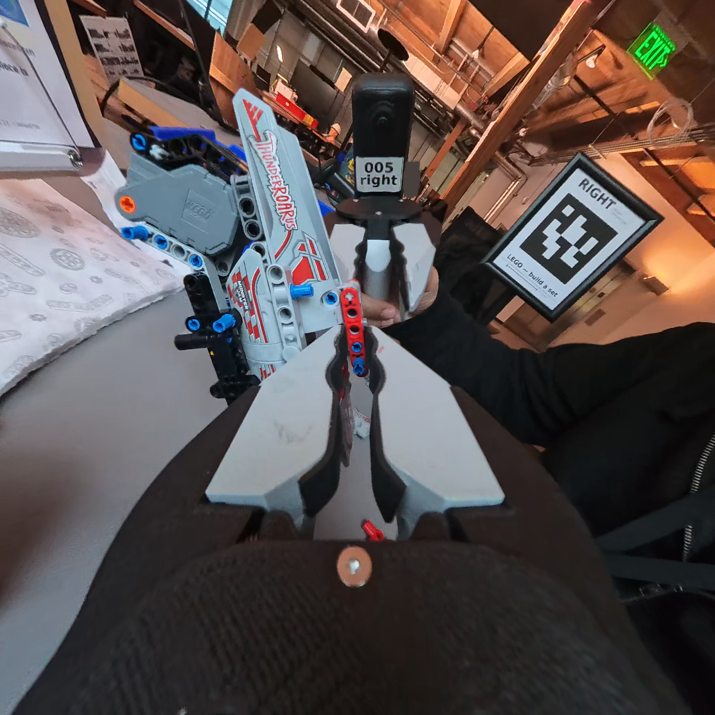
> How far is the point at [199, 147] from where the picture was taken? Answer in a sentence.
The point at [199, 147] has a depth from the camera of 120 mm.
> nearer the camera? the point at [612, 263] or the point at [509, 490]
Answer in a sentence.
Looking at the point at [612, 263] and the point at [509, 490], the camera sits closer to the point at [509, 490].
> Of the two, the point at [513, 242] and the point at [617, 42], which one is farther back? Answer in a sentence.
When the point at [513, 242] and the point at [617, 42] are compared by camera distance, the farther is the point at [617, 42].
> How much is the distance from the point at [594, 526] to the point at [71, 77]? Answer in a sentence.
The segment joining the point at [594, 526] and the point at [71, 77] has a length of 609 mm.
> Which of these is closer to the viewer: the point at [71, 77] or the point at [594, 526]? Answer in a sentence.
Of the two, the point at [71, 77] and the point at [594, 526], the one nearest the camera is the point at [71, 77].
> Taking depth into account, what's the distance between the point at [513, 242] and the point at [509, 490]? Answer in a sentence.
Taking depth into account, the point at [513, 242] and the point at [509, 490] are 840 mm apart.
